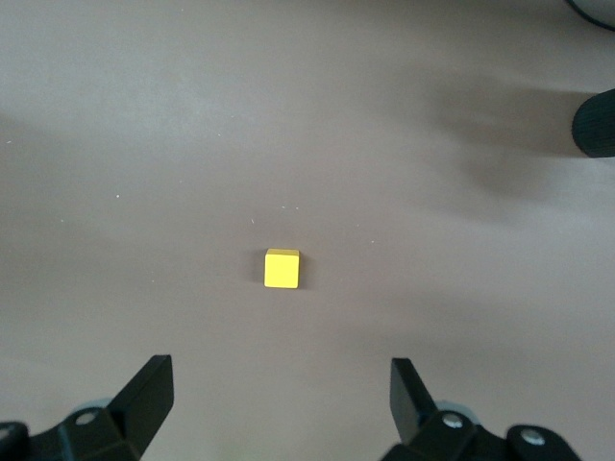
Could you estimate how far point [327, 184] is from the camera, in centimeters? 58.2
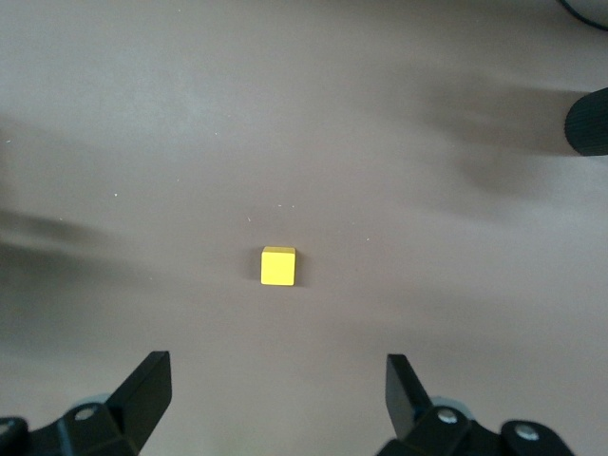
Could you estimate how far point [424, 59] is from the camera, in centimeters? 55.2
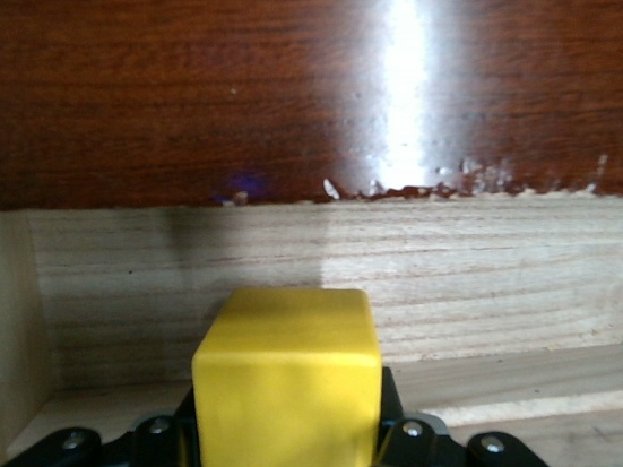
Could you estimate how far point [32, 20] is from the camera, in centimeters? 9.2
